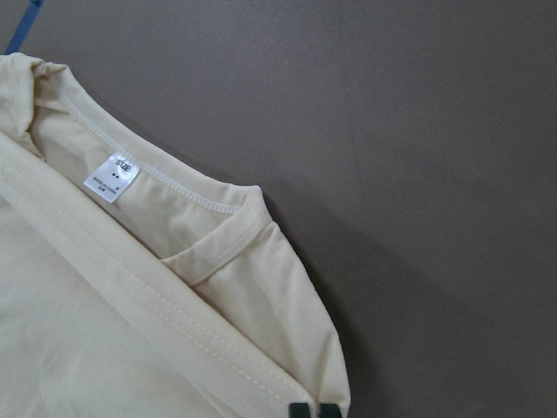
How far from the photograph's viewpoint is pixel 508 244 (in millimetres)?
175

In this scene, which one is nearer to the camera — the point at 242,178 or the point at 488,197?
the point at 488,197

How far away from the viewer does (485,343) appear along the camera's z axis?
0.18 m

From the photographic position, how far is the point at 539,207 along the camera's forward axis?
17.1cm

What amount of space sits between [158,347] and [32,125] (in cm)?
16.6

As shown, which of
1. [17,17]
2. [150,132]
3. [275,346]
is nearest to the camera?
[275,346]

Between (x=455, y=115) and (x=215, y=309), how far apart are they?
0.15m

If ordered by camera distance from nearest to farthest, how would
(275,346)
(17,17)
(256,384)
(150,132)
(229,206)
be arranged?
(256,384), (275,346), (229,206), (150,132), (17,17)

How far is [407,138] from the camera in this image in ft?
0.62

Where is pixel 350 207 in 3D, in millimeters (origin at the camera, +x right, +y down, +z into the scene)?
(35, -1, 196)

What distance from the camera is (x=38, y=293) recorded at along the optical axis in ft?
0.81

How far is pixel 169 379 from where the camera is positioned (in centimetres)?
21.1

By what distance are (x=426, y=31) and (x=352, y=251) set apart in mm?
109

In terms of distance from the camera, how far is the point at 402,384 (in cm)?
18.7

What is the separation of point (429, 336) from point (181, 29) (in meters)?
0.20

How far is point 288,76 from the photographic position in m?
0.21

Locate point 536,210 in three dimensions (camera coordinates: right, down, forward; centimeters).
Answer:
(11.0, 0.1, 17.2)

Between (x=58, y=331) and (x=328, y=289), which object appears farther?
(x=58, y=331)

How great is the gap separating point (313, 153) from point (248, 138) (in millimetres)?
36

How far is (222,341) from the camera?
0.18 m

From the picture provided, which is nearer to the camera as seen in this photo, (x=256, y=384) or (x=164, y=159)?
(x=256, y=384)

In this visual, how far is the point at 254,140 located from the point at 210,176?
31 millimetres

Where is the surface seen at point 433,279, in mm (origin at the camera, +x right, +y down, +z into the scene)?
(70, 32, 184)
